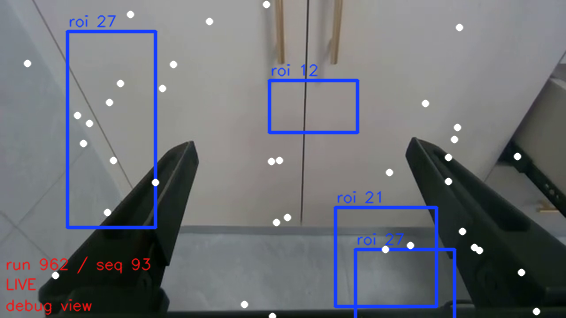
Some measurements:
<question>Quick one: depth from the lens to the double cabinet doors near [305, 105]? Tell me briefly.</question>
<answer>The double cabinet doors near [305, 105] sit about 50.8 cm away.</answer>
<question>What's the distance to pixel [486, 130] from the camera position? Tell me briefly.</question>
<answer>Depth: 53.2 cm.</answer>
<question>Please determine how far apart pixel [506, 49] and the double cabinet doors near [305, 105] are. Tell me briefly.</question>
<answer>Roughly 32.1 cm in a straight line.</answer>
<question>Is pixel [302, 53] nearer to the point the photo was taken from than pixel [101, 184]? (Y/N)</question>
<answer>Y</answer>
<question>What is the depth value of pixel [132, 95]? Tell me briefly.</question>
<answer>I'd estimate 50.4 cm.</answer>
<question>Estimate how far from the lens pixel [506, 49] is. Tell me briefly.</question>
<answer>It's roughly 43.3 cm from the lens.</answer>
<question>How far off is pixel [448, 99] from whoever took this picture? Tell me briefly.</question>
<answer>The depth is 49.2 cm.</answer>
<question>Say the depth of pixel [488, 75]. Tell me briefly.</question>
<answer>Depth: 46.2 cm.</answer>
